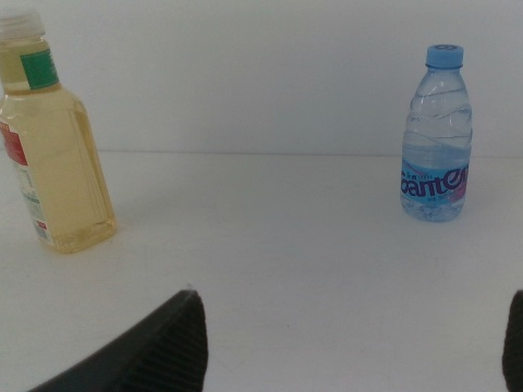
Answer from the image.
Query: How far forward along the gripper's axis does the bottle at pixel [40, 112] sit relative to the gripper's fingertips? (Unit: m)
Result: Around 0.288 m to go.
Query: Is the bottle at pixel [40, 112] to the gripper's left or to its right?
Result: Easy: left.
